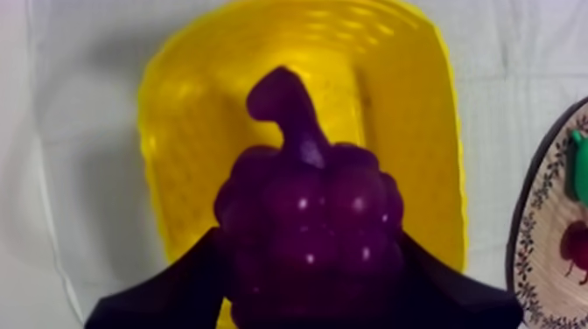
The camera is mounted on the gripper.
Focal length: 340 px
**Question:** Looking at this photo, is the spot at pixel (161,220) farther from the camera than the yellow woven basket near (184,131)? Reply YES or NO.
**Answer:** NO.

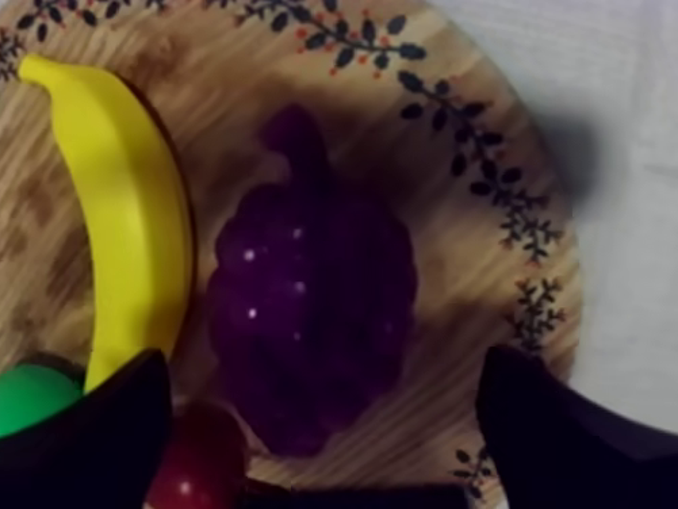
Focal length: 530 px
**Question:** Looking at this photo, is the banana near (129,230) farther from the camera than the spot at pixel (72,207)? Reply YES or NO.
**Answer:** NO.

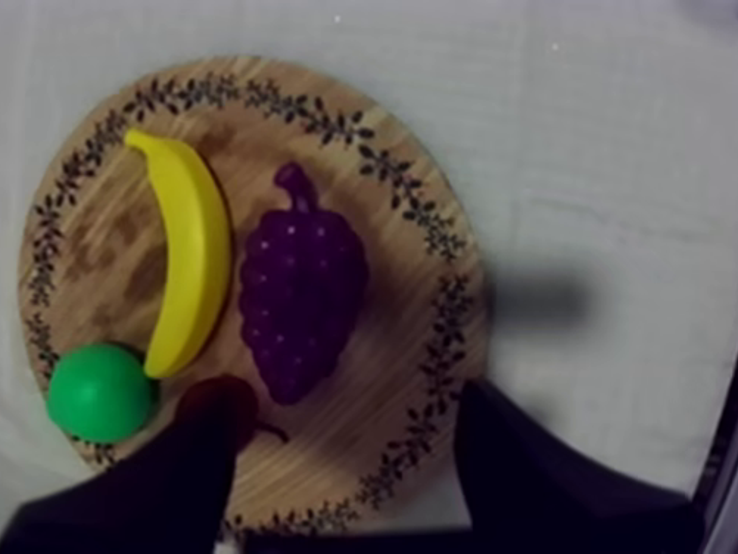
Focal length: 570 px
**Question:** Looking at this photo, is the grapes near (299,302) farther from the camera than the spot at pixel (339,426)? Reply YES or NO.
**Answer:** NO.

